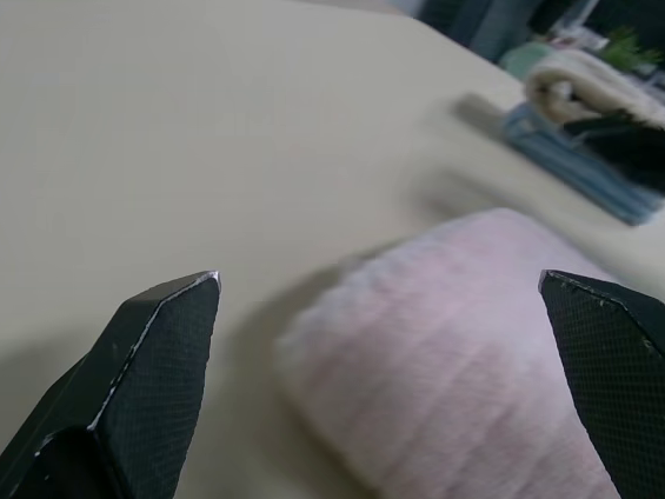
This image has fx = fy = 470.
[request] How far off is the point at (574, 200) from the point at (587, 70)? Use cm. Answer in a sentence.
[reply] From the point at (587, 70) to the point at (574, 200) it is 12.7cm.
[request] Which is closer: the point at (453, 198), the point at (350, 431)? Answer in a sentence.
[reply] When the point at (453, 198) and the point at (350, 431) are compared by distance to the camera, the closer is the point at (350, 431).
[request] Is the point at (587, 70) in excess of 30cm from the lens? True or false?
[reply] True
